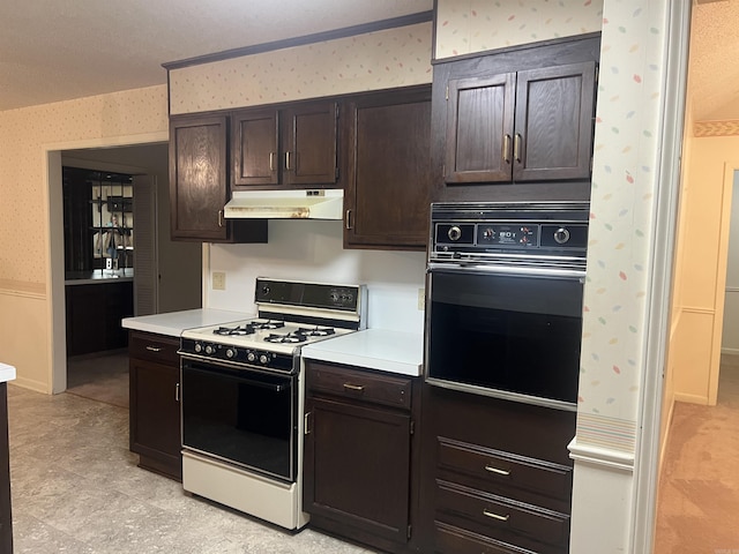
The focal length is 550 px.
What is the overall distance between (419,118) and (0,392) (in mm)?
2002

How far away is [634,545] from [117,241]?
6353mm

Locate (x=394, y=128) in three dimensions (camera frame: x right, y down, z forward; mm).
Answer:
(120, -719, 2645)

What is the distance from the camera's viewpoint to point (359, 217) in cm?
278

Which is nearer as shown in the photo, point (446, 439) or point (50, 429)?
point (446, 439)

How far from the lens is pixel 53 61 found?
136 inches

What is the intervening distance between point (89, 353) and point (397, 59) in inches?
206

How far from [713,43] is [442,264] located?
194 cm

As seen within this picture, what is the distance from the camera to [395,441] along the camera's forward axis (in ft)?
7.94

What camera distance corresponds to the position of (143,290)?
6492 mm

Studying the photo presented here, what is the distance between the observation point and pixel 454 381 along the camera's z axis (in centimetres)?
223

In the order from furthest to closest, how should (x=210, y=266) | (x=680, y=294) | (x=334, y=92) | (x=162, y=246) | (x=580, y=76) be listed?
1. (x=162, y=246)
2. (x=680, y=294)
3. (x=210, y=266)
4. (x=334, y=92)
5. (x=580, y=76)

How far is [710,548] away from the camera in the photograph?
2631 mm

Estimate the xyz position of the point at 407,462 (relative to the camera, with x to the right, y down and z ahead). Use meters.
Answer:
(0.16, 0.81, 2.40)

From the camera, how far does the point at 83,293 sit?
6.07 m

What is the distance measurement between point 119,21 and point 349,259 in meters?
1.70

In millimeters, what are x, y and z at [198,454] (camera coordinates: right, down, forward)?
(-936, 968, 2982)

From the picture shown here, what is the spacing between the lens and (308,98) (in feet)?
9.63

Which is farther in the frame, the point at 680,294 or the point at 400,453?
the point at 680,294

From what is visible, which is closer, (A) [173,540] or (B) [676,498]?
(A) [173,540]

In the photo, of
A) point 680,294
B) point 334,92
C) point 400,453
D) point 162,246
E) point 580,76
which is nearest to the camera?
point 580,76

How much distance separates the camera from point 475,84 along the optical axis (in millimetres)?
2193

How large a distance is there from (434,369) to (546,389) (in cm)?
46
